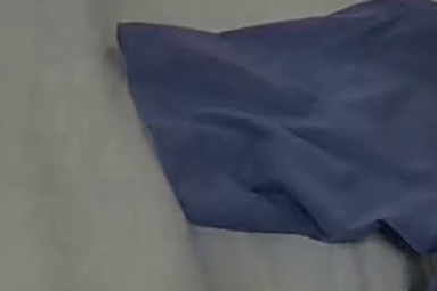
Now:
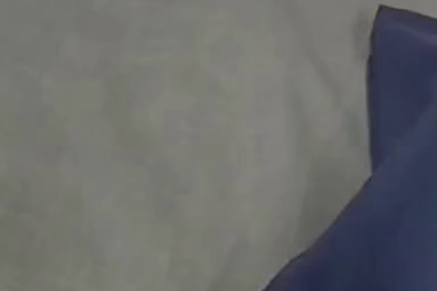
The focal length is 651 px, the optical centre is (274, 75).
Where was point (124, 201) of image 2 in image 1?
out of view
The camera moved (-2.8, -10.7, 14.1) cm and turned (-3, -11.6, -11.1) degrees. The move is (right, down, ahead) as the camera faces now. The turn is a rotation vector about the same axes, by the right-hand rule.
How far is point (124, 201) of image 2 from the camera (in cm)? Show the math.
Match in image 1: out of view, so can't triangulate
Depth: about 24.1 cm
